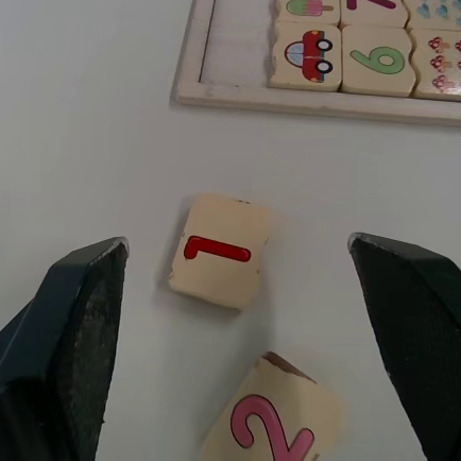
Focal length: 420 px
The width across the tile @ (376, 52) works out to 3 centimeters.
